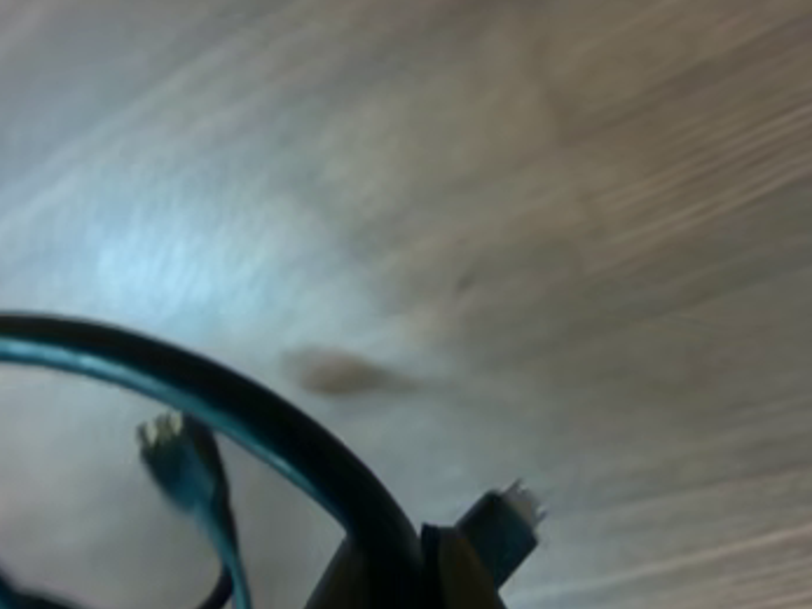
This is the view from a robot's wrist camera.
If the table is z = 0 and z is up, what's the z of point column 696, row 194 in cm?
0.0cm
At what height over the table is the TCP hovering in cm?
21.1cm
